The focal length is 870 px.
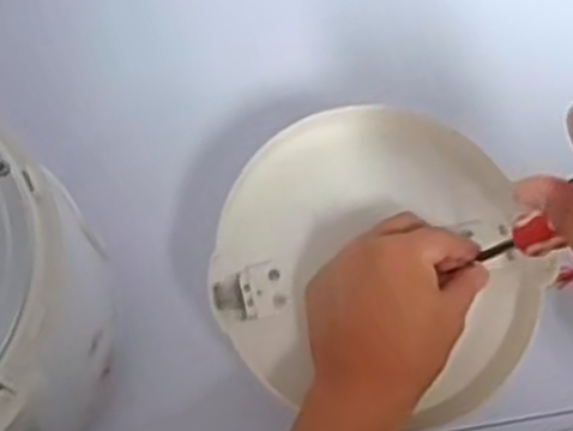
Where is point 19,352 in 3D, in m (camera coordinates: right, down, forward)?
(-0.121, 0.062, 0.401)

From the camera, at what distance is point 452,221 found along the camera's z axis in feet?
1.925

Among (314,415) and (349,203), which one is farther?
(349,203)

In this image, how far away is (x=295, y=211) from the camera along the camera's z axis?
0.569 meters

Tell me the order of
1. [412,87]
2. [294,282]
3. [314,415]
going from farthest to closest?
1. [412,87]
2. [294,282]
3. [314,415]

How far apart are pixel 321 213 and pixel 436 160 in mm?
86

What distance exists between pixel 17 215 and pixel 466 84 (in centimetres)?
40.3

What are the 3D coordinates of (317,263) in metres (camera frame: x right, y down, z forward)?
(0.020, 0.031, 0.569)

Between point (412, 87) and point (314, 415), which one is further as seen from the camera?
point (412, 87)

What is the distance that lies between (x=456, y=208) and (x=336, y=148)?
0.300 ft

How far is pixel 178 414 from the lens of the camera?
23.73 inches

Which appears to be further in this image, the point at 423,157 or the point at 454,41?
the point at 454,41

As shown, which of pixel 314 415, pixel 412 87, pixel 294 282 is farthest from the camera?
pixel 412 87

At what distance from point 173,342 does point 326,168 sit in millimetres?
159

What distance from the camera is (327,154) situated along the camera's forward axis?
1.884 ft

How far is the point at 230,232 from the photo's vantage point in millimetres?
557

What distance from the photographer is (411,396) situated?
483 millimetres

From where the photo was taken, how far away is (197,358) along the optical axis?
60.7cm

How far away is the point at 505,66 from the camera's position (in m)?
0.701

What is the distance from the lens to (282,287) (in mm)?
555

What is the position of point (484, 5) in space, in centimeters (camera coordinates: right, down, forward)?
(16.3, -17.3, 70.5)

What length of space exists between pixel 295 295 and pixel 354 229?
0.062 meters

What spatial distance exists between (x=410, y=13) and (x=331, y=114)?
164mm
